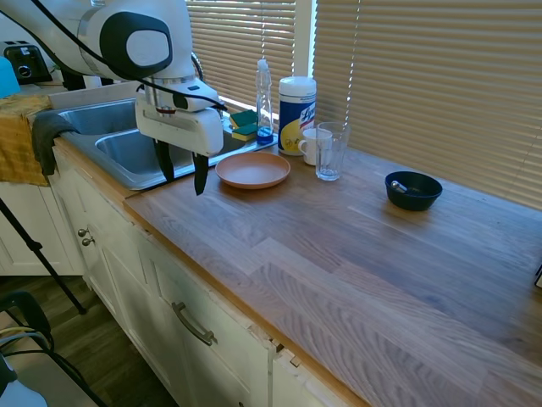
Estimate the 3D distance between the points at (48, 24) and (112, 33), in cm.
11.5
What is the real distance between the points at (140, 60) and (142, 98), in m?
0.17
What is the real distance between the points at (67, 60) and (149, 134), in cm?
18.9
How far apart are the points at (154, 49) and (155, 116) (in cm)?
16.8
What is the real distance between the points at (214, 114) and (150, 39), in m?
0.14
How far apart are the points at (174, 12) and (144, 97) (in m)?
0.17
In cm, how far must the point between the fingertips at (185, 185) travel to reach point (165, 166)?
5.3
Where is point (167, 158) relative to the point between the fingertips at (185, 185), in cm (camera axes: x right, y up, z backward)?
-3.3, 5.4, 0.9
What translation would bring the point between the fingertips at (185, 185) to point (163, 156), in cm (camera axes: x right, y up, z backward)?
-3.9, 5.6, 1.7
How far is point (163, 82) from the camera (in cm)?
53.2
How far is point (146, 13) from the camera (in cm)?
45.3
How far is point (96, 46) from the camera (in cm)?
43.0
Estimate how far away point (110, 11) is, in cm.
42.6
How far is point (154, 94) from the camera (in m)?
0.55
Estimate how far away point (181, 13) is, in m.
0.50
